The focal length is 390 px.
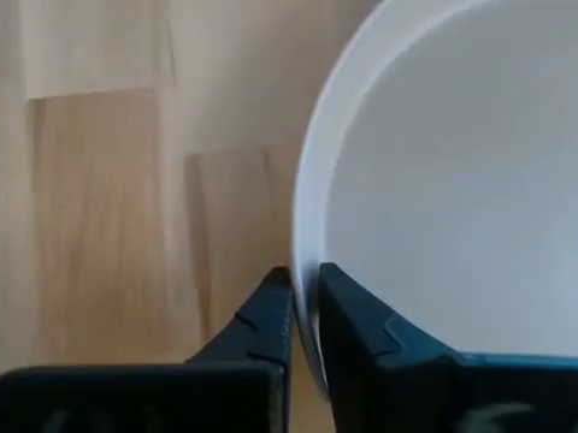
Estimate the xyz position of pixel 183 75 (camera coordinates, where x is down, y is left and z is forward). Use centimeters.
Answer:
(-4.0, 3.0, 11.0)

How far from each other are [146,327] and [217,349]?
0.052 meters

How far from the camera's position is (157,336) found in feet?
0.342

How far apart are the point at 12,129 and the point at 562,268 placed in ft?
0.530

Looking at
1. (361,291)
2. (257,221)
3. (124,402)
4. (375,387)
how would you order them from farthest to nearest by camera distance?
1. (257,221)
2. (361,291)
3. (375,387)
4. (124,402)

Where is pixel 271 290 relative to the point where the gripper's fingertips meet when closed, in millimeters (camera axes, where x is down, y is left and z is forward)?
(-2, 9, -22)

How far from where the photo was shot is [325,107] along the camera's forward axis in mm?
107

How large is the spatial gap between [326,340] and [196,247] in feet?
0.145

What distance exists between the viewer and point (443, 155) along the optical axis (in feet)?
0.380

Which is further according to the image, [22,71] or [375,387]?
[22,71]

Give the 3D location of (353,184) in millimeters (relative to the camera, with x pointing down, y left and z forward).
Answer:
(-9, -18, 112)

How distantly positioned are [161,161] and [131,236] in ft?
0.073

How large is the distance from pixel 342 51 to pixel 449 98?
0.034 metres

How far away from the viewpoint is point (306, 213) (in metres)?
0.107

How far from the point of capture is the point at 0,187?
0.335ft

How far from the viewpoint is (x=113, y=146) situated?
0.106 meters

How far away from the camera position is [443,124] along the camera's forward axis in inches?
4.58

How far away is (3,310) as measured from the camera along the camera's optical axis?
10.0cm

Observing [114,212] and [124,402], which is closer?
[124,402]

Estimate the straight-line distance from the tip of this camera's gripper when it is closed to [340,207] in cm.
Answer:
2.3

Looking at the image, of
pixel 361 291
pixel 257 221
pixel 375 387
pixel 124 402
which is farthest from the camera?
pixel 257 221

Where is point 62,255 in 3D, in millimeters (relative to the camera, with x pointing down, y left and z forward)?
(11, 62, 103)

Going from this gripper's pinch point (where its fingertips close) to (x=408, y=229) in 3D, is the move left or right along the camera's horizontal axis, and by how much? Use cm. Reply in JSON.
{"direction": "right", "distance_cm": 2.9}

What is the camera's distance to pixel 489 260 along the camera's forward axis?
11.5 centimetres

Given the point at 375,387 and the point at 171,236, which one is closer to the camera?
the point at 375,387

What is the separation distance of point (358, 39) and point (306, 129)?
2.8cm
